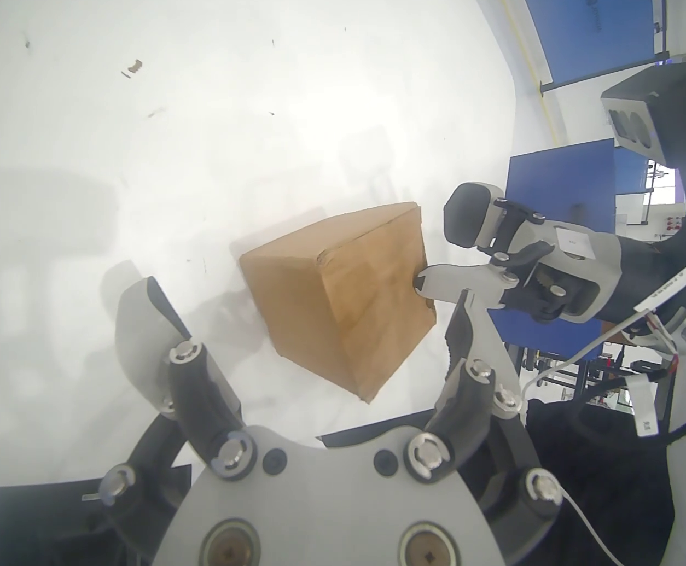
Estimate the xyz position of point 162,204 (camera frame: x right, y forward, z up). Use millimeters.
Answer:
(-95, 131, 42)

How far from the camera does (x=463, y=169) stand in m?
0.36

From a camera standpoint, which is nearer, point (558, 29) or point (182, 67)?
point (182, 67)

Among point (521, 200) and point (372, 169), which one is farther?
point (521, 200)

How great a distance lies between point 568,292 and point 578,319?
29mm

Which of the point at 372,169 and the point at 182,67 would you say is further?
the point at 372,169

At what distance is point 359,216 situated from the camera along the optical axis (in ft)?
0.53

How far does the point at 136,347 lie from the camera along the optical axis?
7.3 centimetres

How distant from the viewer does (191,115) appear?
0.14 meters

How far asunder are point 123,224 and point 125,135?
43 mm

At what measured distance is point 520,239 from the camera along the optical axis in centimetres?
19.4

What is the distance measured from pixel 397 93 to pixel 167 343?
29.1 cm

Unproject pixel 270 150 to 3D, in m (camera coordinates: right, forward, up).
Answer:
(-0.048, 0.170, 0.088)

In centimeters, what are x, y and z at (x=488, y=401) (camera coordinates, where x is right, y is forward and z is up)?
(4.1, 7.4, -3.4)

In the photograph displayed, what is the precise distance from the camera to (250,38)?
15.3cm

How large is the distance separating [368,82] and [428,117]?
0.326 feet

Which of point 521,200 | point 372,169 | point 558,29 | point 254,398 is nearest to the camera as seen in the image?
point 254,398

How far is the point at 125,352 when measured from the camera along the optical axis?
0.237 ft

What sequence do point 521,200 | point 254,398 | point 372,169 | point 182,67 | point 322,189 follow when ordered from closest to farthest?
1. point 182,67
2. point 254,398
3. point 322,189
4. point 372,169
5. point 521,200

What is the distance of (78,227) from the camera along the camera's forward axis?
4.27 inches

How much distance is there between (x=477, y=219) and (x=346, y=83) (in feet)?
0.52

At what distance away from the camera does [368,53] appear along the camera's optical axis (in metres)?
0.22

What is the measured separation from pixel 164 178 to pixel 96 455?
14.7 cm
